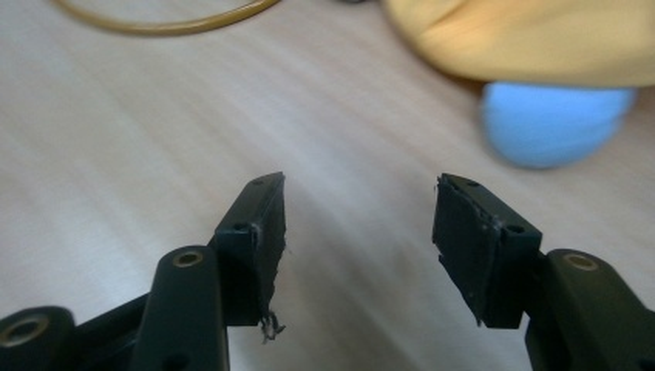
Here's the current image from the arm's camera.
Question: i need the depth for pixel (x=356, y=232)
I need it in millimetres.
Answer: It's 125 millimetres away.

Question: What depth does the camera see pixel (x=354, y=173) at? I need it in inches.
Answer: Its depth is about 5.3 inches.

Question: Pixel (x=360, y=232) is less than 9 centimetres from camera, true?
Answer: Nope

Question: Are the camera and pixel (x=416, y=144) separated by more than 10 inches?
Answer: Nope

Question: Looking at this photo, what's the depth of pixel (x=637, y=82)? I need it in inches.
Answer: Depth: 4.5 inches.

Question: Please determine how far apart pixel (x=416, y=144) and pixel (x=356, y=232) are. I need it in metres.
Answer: Around 0.047 metres.

